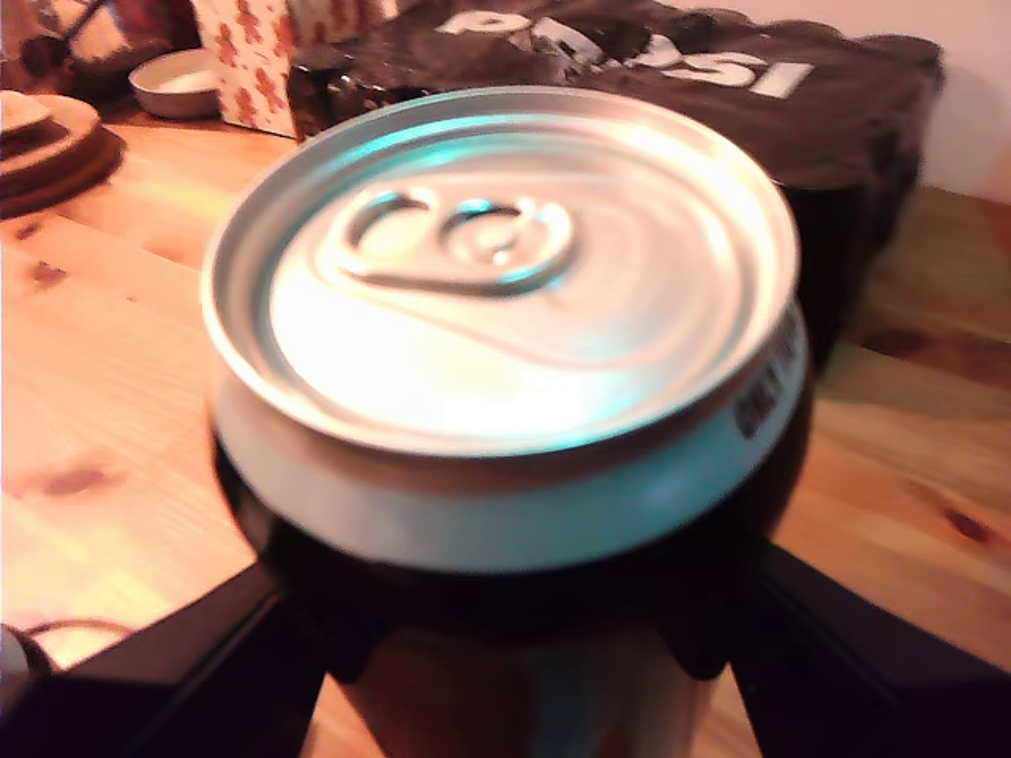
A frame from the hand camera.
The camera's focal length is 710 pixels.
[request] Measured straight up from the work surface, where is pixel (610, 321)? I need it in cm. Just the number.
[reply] 23.4
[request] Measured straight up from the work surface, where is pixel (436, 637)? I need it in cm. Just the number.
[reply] 21.6
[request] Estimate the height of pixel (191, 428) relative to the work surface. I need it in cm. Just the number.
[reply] 0.0
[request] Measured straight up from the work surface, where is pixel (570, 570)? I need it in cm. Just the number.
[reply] 22.3
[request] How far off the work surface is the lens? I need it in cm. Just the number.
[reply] 28.1
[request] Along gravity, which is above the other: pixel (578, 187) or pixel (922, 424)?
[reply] pixel (578, 187)
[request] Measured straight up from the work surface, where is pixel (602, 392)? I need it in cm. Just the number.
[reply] 23.2
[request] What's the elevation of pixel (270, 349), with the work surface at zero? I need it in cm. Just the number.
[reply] 23.2
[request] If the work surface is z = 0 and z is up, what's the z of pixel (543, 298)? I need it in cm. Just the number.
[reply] 23.4
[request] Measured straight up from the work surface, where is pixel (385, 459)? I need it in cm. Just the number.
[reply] 23.1
